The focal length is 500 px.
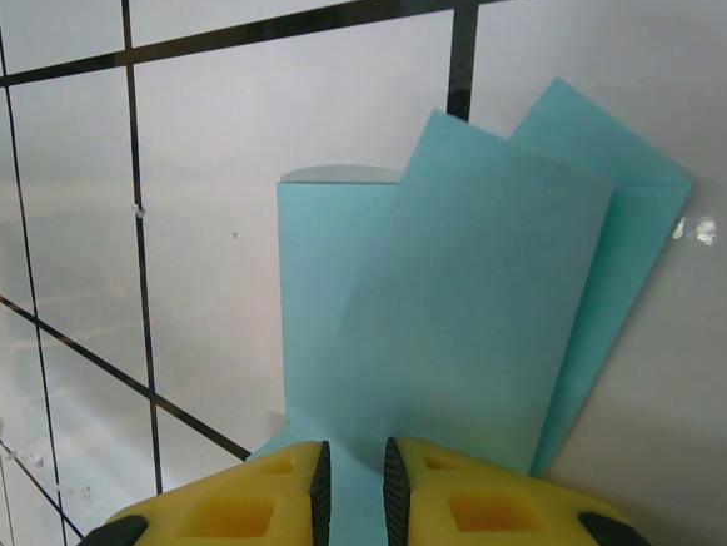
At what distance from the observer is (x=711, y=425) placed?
0.06 m

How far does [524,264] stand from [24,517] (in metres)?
0.34

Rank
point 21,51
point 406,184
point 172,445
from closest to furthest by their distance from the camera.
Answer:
point 406,184, point 172,445, point 21,51

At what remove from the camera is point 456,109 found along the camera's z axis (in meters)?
0.08

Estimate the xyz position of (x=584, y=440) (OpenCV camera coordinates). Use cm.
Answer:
(3.2, 2.4, 7.1)

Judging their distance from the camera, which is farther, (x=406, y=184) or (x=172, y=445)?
(x=172, y=445)

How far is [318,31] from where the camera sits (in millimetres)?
90

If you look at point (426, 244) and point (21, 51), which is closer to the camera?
point (426, 244)

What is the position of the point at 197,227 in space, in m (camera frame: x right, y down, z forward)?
(-0.042, -0.011, 0.123)

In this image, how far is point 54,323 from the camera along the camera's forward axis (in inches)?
7.87

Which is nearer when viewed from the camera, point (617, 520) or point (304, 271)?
point (617, 520)

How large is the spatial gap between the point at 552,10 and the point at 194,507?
8.2 centimetres

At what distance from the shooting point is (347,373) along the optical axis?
0.10 metres

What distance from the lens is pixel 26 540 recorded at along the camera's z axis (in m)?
0.29

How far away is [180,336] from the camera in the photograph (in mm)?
137

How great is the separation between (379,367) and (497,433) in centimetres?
2.4

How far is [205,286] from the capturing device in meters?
0.12

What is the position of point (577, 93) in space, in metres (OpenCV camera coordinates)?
(0.028, -0.023, 0.065)

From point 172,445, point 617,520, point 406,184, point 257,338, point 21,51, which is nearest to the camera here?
point 617,520

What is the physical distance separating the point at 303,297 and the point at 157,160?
0.06 m

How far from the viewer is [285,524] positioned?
0.200ft
